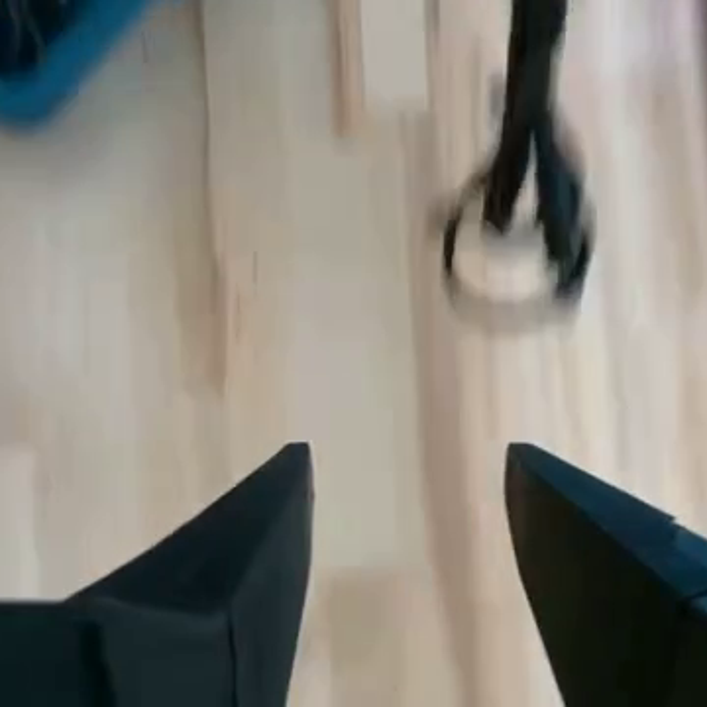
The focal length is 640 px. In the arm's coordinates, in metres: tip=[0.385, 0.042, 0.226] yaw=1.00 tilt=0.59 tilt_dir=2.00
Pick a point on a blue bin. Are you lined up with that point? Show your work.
Blue bin: at (22, 97)
Going straight down, the gripper lands at: (223, 447)
Error right in the image ≈ -0.094 m
Error up in the image ≈ 0.142 m
Image right, in the arm's axes = (cos(yaw), sin(yaw)) = (cos(1.00), sin(1.00)) = (0.540, 0.841)
Image up, in the arm's axes = (-sin(yaw), cos(yaw)) = (-0.841, 0.540)
Move = error right × image right + error up × image up = -0.094 × (0.540, 0.841) + 0.142 × (-0.841, 0.540) = (-0.170, -0.002) m
Target = tip + move = (0.385, 0.042) + (-0.170, -0.002) = (0.215, 0.040) m
Length of the move = √((-0.170)² + (-0.002)²) = 0.170 m
Lined up (within 0.02 m)? 0.170 ≥ 0.02, so no
